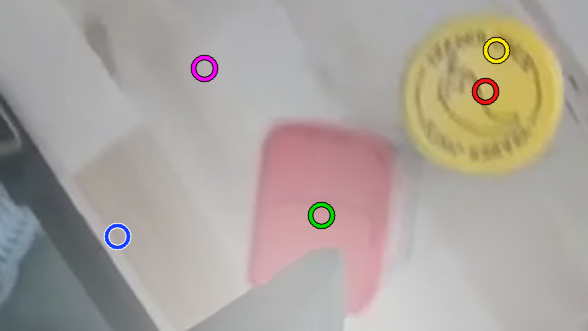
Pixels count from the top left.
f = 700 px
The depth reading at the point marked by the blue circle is 0.365 meters.
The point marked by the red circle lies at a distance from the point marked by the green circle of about 0.076 meters.
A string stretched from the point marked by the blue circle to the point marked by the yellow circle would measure 0.230 meters.
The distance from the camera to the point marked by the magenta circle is 0.345 meters.
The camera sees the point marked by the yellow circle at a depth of 0.198 meters.
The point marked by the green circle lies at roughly 0.246 meters from the camera.
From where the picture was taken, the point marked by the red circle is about 0.198 meters away.
